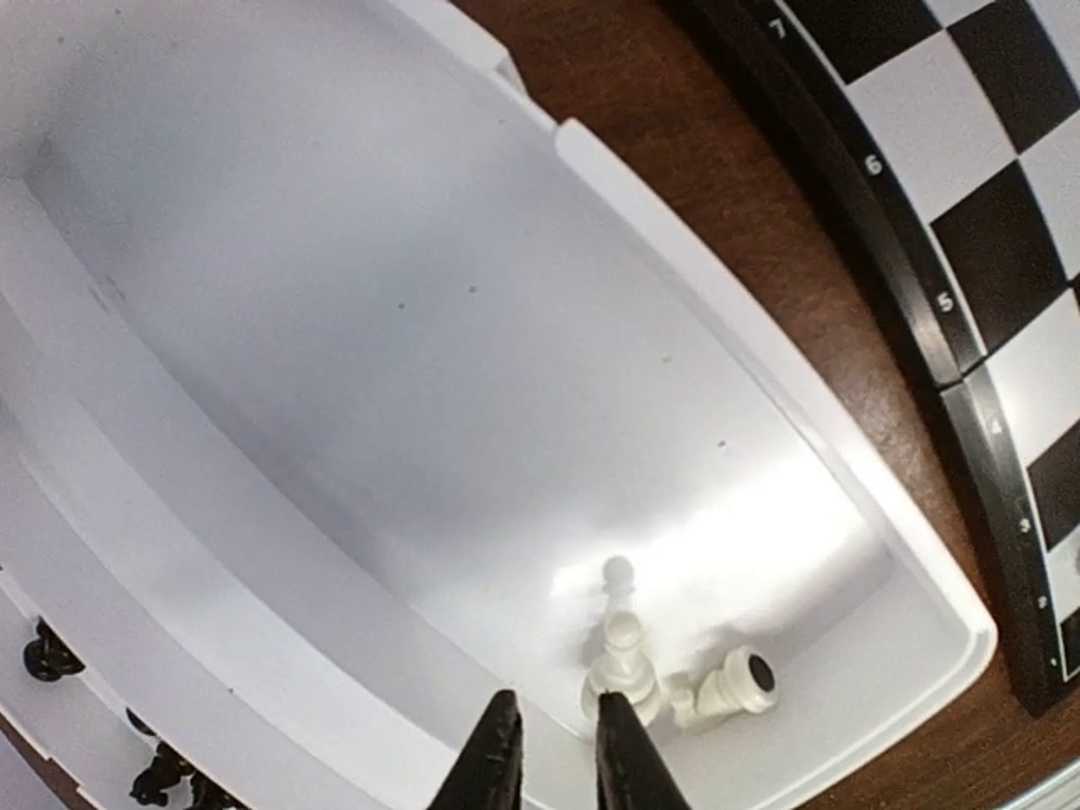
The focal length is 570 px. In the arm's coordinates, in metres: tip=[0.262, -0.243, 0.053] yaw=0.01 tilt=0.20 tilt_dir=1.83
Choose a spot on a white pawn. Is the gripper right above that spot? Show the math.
White pawn: pixel (625, 670)
Where the gripper would land: (569, 601)
Gap right in the image ≈ 0.014 m
Gap up in the image ≈ -0.015 m
Image right, in the arm's axes = (cos(yaw), sin(yaw)) = (cos(0.01), sin(0.01)) = (1.000, 0.010)
Image up, in the arm's axes = (-sin(yaw), cos(yaw)) = (-0.010, 1.000)
Move = gap right · image right + gap up · image up = 0.014 · (1.000, 0.010) + (-0.015) · (-0.010, 1.000) = (0.014, -0.015) m
New position = tip + move = (0.262, -0.243) + (0.014, -0.015) = (0.276, -0.258) m
Length of the move = √(0.014² + (-0.015)²) = 0.021 m
Lined up (within 0.02 m)? 0.021 ≥ 0.02, so no
